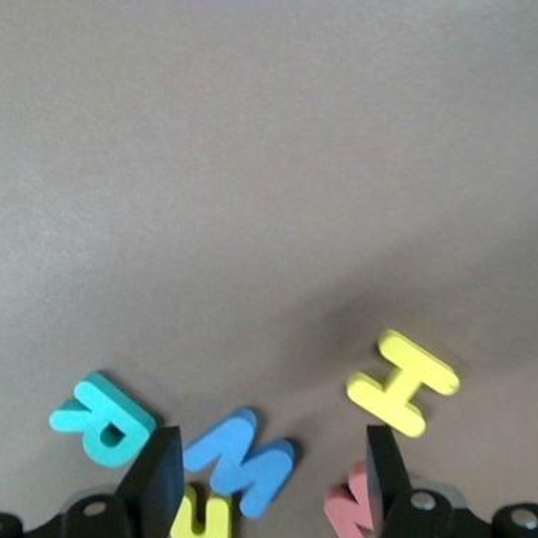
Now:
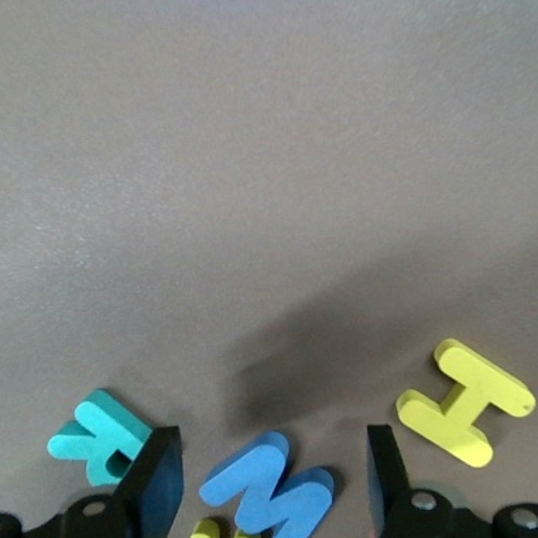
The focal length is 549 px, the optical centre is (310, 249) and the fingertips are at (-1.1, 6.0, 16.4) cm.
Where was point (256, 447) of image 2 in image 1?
[228, 420]
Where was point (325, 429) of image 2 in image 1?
[286, 404]
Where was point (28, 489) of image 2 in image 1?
[29, 459]
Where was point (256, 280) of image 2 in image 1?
[232, 279]
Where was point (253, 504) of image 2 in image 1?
[226, 469]
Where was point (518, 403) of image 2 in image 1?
[446, 383]
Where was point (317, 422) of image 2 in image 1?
[279, 398]
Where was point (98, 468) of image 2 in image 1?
[93, 439]
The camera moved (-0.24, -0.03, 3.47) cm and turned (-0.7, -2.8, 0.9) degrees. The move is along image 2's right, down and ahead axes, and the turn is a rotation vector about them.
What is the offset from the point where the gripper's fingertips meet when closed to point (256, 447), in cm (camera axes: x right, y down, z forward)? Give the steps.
Same point in image 1: (228, 420)
Lens distortion: small
Corrected for the turn = (228, 420) rotated by (0.7, 2.8, -0.9) degrees = (258, 413)
Disparity in y = 413 − 447 = -34 px
Pixels from centre = 413 − 249 = 164 px
Depth = (focal length × move down − pixels from centre × move ahead) ÷ disparity = (549 × (-0.03) − 164 × 3.47) ÷ (-34) = (-16.47 − 569.08) ÷ (-34) = -585.55 ÷ (-34) = 17.2 cm
Right of the camera = (x − centre x) × depth ÷ focal length = (256 − 310) × 17.2 ÷ 549 = -1.7 cm
Down from the camera = (y − centre y) × depth ÷ focal length = (447 − 249) × 17.2 ÷ 549 = 6.2 cm
From the fingertips = (right, down, depth) − fingertips = (-1.7, 6.2, 17.2) − (-1.1, 6.0, 16.4) = (-0.6, 0.2, 0.8) cm
Between the fingers? maybe
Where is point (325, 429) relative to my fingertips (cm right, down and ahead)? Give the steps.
Same point in image 1: (286, 404)
Lens distortion: small
Corrected for the turn = (286, 404) rotated by (0.7, 2.8, -0.9) degrees = (315, 397)
Disparity in y = 397 − 429 = -32 px
Pixels from centre = 397 − 249 = 148 px
Depth = (focal length × move down − pixels from centre × move ahead) ÷ disparity = (549 × (-0.03) − 148 × 3.47) ÷ (-32) = (-16.47 − 513.56) ÷ (-32) = -530.03 ÷ (-32) = 16.6 cm
Right of the camera = (x − centre x) × depth ÷ focal length = (325 − 310) × 16.6 ÷ 549 = 0.5 cm
Down from the camera = (y − centre y) × depth ÷ focal length = (429 − 249) × 16.6 ÷ 549 = 5.4 cm
From the fingertips = (right, down, depth) − fingertips = (0.5, 5.4, 16.6) − (-1.1, 6.0, 16.4) = (1.6, -0.6, 0.2) cm
Between the fingers? yes
